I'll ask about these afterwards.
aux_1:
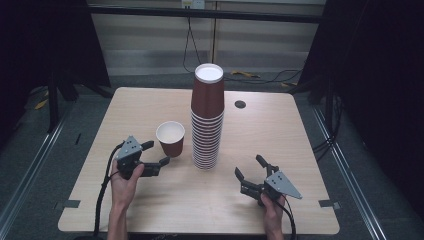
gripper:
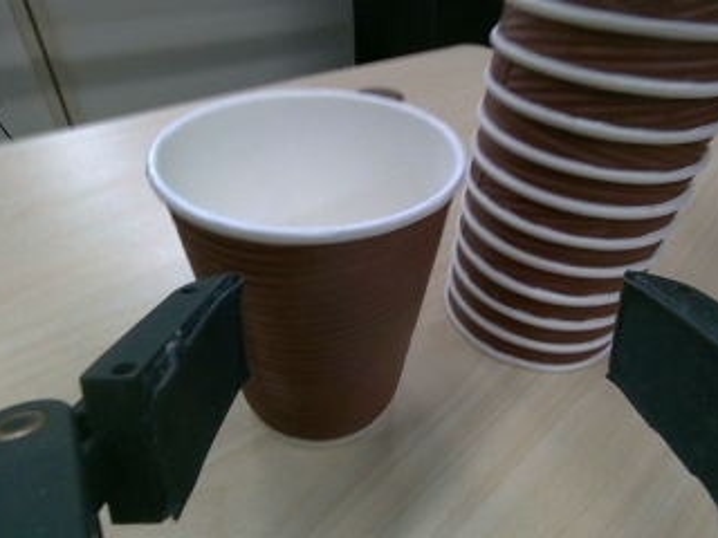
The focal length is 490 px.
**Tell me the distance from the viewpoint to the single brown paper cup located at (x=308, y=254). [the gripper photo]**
about 11.6 cm

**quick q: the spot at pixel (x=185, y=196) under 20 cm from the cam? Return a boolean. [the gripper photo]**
true

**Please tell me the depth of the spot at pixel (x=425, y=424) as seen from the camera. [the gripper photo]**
about 19.5 cm

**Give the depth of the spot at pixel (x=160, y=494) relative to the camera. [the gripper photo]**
about 6.7 cm

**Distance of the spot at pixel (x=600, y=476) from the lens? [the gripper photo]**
about 17.8 cm

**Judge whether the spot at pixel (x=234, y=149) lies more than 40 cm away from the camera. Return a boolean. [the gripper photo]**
false

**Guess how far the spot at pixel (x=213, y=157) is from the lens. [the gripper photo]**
about 16.4 cm

